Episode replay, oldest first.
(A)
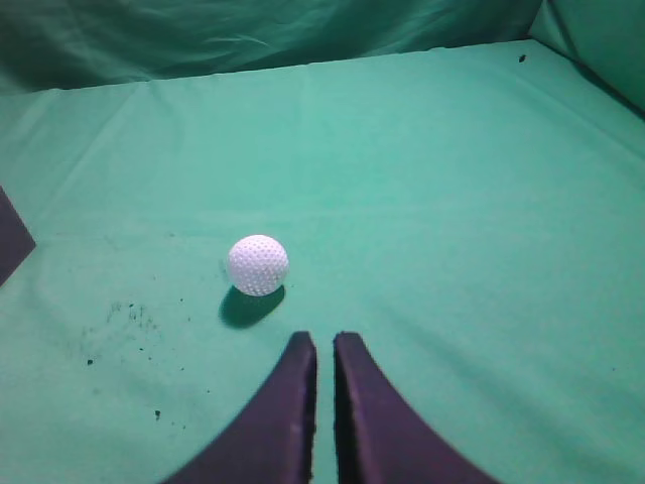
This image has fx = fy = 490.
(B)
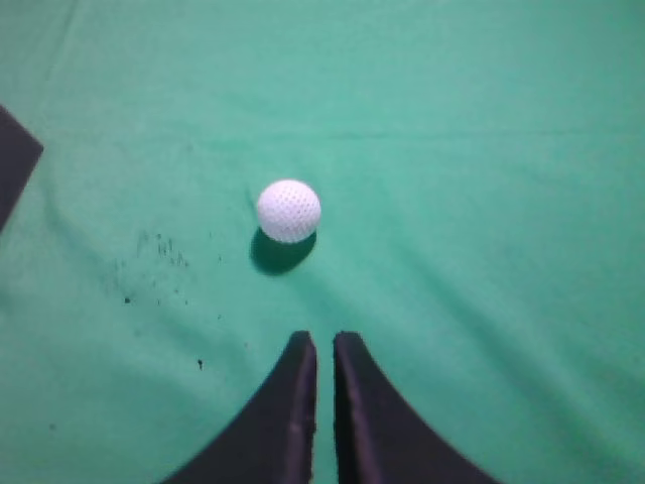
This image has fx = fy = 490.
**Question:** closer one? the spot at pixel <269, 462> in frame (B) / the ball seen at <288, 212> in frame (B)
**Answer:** The spot at pixel <269, 462> in frame (B).

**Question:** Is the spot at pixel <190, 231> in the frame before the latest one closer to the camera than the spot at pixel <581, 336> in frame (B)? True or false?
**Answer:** False.

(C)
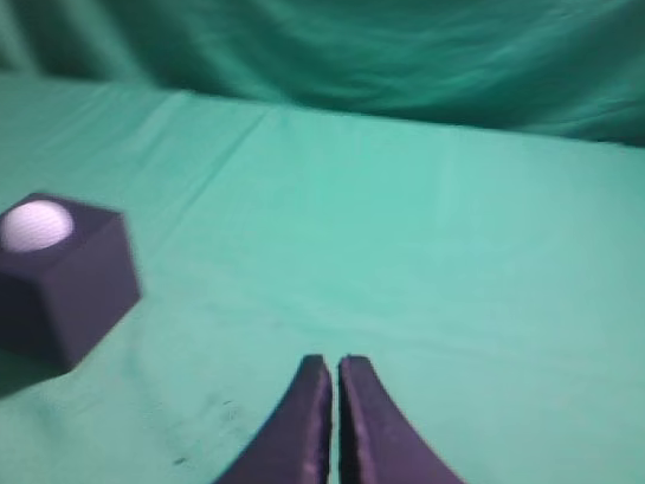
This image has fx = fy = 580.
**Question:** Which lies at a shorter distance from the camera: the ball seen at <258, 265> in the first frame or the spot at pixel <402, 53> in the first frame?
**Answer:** The ball seen at <258, 265> in the first frame.

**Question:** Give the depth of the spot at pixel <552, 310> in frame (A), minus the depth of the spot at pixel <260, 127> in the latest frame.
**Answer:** -41.3 centimetres.

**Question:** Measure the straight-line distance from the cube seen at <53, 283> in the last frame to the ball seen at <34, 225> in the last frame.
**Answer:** 4.5 centimetres.

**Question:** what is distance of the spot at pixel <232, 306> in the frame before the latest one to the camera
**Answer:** 30.1 centimetres.

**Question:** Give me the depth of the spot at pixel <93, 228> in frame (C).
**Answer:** 40.2 centimetres.

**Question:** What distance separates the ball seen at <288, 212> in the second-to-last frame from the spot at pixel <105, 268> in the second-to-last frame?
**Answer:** 13.0 centimetres.

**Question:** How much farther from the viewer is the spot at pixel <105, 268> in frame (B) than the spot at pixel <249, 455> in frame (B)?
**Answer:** 25.4 centimetres.

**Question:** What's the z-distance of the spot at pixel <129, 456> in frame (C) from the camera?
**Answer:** 35.6 centimetres.

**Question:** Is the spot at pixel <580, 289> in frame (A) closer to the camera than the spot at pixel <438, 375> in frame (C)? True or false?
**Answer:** True.

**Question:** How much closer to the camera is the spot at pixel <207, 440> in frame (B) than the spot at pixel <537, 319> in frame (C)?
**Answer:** 17.2 centimetres.

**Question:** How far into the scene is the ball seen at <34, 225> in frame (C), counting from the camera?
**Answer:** 38.5 centimetres.

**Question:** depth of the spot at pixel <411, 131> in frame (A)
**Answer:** 48.6 centimetres.

